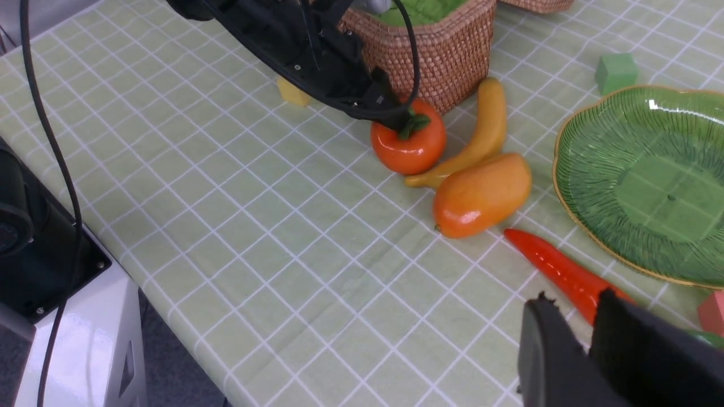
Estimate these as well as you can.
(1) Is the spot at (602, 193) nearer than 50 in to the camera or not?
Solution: yes
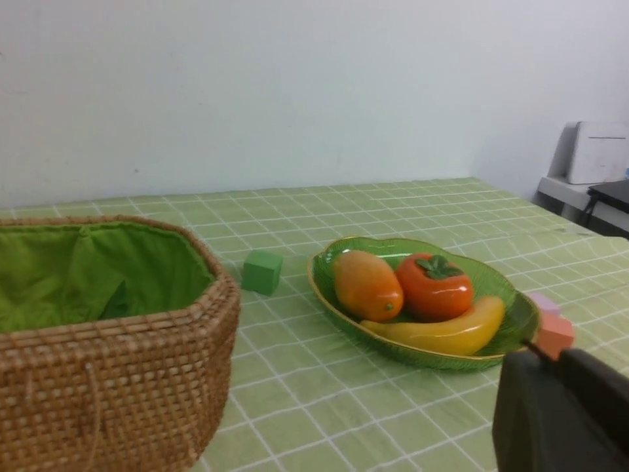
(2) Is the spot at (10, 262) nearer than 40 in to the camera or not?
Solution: yes
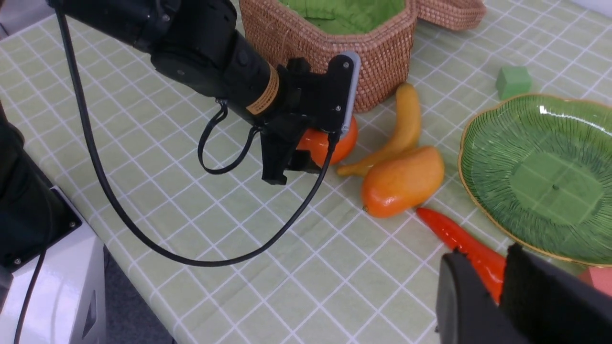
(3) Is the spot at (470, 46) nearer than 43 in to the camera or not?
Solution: yes
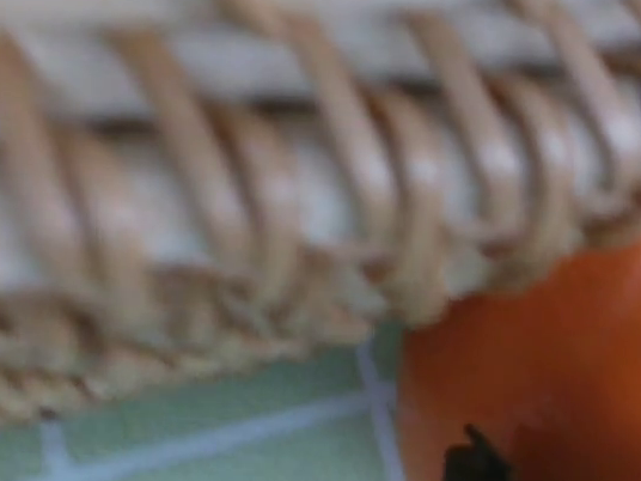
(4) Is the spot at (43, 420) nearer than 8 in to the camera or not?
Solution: yes
